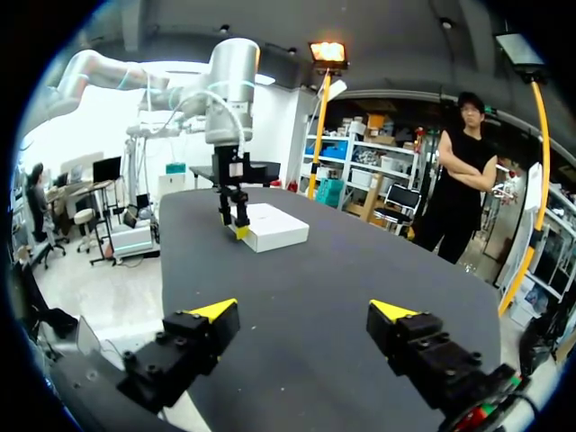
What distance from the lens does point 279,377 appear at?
150 millimetres

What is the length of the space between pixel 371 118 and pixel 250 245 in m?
3.090

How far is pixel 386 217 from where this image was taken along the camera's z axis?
143.8 cm

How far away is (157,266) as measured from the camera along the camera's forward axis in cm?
128.3

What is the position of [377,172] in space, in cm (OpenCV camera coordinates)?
(121.2, -91.9, 270.7)

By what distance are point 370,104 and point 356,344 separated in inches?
161.60

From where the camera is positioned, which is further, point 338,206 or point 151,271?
point 338,206

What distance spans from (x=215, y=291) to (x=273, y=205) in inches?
20.99

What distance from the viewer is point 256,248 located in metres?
0.382

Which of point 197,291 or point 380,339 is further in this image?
point 197,291

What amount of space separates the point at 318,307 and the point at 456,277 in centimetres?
43.2

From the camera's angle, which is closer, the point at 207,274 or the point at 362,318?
the point at 362,318

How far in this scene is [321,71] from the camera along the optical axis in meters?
0.992

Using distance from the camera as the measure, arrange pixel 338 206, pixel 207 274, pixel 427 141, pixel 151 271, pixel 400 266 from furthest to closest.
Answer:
pixel 338 206 → pixel 427 141 → pixel 151 271 → pixel 400 266 → pixel 207 274

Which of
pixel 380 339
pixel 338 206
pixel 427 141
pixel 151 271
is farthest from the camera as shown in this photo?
pixel 338 206

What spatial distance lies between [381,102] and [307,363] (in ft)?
13.087

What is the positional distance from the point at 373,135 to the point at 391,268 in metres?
2.822

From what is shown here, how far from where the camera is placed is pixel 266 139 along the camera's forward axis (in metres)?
3.476

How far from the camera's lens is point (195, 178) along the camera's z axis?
215.5cm

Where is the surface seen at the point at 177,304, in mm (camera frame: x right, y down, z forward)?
(-173, 104, 210)

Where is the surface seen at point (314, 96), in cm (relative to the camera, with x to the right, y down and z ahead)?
(30.8, -299.8, 344.7)

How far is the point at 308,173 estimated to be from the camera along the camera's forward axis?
3.683 meters

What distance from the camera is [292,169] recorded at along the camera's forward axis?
12.766 feet
